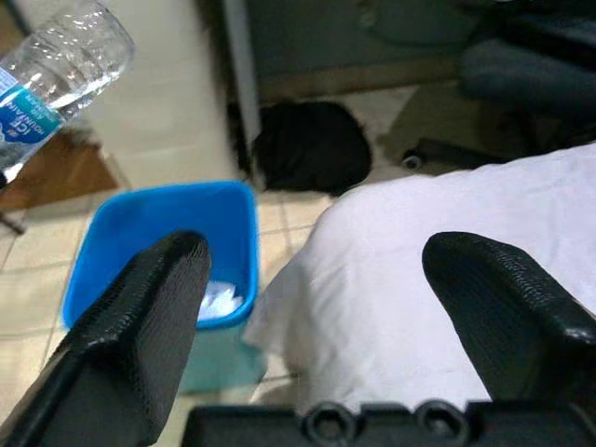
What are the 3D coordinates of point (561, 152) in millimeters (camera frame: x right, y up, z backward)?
(305, 80, -437)

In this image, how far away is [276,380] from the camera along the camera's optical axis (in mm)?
749

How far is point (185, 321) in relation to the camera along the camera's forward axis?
82 mm

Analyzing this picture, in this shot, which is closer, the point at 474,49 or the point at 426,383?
the point at 426,383

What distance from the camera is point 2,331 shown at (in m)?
0.861

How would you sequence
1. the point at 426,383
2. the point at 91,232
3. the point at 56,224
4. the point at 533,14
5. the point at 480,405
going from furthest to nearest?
the point at 56,224
the point at 533,14
the point at 91,232
the point at 426,383
the point at 480,405

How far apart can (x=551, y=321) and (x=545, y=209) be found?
0.379m

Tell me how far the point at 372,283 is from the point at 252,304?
0.650 feet

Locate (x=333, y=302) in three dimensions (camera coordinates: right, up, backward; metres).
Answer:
(0.033, -0.077, -0.357)

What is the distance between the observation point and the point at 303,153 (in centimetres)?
97.5

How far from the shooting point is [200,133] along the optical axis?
34.70 inches

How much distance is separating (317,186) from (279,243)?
20.1cm

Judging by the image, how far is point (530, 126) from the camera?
0.899 m

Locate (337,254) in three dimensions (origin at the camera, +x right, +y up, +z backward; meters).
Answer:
(0.039, -0.034, -0.381)

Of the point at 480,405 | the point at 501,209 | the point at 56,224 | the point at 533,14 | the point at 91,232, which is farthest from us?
the point at 56,224

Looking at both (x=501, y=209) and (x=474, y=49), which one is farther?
(x=474, y=49)

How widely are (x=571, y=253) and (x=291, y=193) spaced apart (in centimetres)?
67.1

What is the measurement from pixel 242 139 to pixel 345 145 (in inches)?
10.37

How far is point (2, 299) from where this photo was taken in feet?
3.003

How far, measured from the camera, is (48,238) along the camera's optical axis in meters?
1.029

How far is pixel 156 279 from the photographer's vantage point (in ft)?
0.230

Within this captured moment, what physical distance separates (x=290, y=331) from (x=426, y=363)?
202 mm
